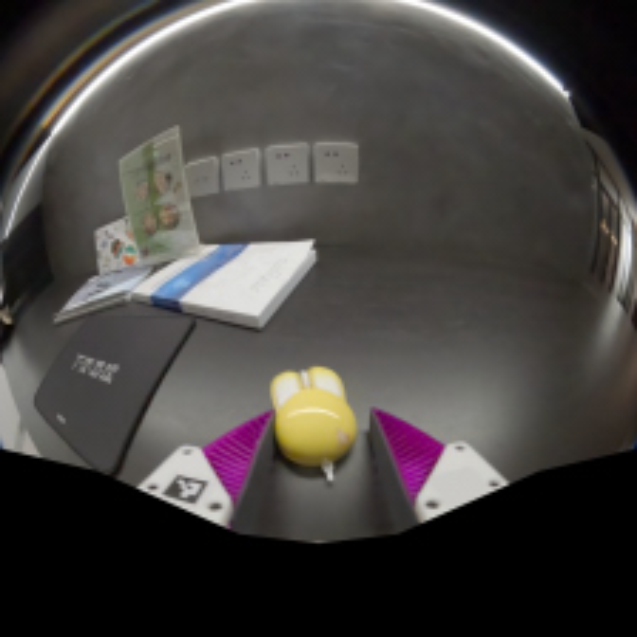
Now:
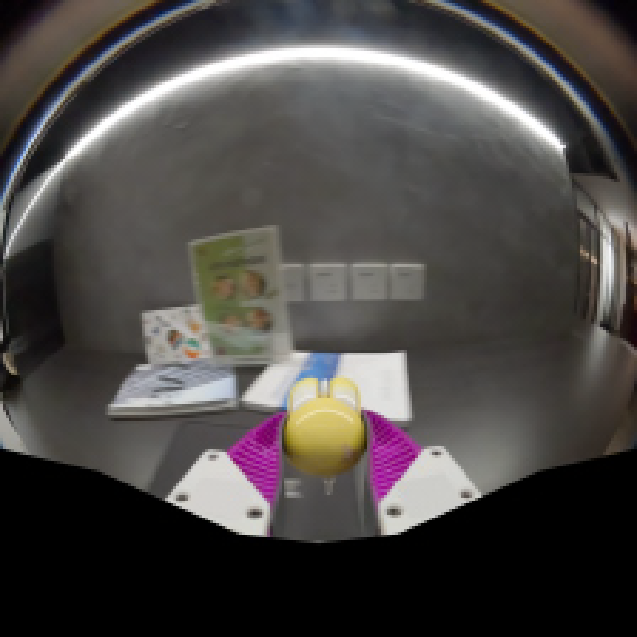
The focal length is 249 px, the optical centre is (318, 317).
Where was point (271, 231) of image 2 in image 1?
[176, 131]
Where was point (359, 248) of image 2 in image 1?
[274, 131]
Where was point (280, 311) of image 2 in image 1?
[184, 204]
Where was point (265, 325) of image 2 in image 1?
[174, 220]
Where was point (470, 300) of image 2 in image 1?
[431, 192]
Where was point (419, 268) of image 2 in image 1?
[350, 147]
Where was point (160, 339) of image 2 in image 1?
[107, 251]
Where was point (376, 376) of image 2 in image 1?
[265, 265]
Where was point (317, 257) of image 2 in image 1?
[229, 146]
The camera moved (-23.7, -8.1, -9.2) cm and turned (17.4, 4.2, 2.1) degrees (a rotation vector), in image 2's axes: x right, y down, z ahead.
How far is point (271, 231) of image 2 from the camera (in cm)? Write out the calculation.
Same point in image 1: (176, 131)
Lens distortion: too large to triangulate
Depth ≈ 49.2 cm
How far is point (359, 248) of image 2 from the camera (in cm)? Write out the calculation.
Same point in image 1: (274, 131)
Lens distortion: too large to triangulate
Depth ≈ 58.4 cm
